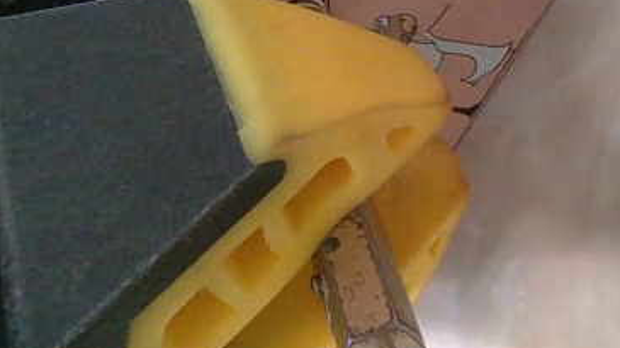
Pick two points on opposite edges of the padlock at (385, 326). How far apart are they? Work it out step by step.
Physical size ≈ 1.1 cm
Opposite edges: (341, 341), (416, 317)
Size in the image = sqrt((416 - 341)^2 + (341 - 317)^2) = 79 px
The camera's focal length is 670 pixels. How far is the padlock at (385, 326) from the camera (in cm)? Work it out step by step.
Depth = focal length * physical size / size in the image = 670 * 1.1 / 79 = 9.3 cm
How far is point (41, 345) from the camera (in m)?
0.070
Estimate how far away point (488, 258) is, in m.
0.170
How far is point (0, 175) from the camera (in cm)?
8.3
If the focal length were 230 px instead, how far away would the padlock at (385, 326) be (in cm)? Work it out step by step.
Depth = focal length * physical size / size in the image = 230 * 1.1 / 79 = 3.2 cm
